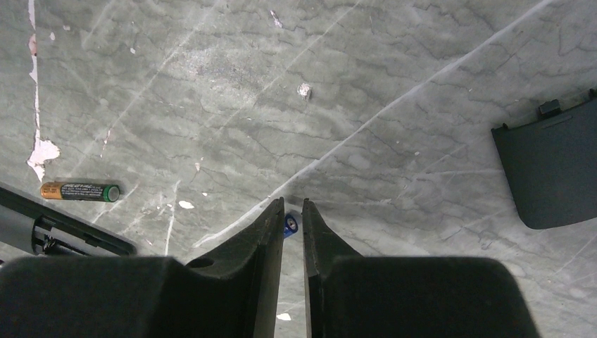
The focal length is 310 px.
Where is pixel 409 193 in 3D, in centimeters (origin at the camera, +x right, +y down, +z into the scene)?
(5.0, 1.3, 14.6)

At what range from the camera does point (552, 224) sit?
0.136 m

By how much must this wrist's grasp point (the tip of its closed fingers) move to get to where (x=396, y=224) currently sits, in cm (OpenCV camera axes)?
(5.3, 1.0, 0.7)

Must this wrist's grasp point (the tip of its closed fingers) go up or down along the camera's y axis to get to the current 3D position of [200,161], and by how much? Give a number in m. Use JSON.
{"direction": "up", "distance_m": 0.022}

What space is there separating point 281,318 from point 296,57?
0.176 m

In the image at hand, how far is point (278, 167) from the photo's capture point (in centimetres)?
14.9

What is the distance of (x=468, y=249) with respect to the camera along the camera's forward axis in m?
0.158

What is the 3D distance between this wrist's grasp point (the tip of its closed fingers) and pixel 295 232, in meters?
0.024

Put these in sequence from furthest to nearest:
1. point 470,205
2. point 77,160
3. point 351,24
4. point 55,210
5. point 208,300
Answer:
1. point 55,210
2. point 77,160
3. point 470,205
4. point 351,24
5. point 208,300

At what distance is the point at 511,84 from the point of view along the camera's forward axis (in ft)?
0.376

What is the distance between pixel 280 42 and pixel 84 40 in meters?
0.086

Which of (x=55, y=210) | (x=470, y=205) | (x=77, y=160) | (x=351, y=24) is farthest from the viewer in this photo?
(x=55, y=210)

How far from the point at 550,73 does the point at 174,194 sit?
0.178 m

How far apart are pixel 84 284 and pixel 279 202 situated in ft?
0.358

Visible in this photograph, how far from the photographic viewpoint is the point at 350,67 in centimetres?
12.0

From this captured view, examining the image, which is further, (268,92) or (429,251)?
(429,251)

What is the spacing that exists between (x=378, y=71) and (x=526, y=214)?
0.095m

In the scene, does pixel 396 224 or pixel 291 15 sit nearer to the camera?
pixel 291 15

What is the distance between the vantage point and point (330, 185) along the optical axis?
5.90 inches

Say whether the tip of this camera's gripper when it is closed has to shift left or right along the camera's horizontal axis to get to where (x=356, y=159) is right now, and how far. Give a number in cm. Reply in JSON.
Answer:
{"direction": "right", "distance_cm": 3.0}

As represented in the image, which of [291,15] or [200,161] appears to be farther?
[200,161]

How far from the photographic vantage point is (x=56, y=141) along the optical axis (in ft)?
0.527

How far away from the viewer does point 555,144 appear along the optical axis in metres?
0.117

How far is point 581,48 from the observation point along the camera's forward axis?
106 mm

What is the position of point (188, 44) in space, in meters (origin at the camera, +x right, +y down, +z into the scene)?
(-0.047, -0.050, 0.124)

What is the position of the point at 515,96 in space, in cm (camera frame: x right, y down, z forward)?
(8.2, -2.7, 11.7)

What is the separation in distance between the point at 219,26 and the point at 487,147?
0.396 feet
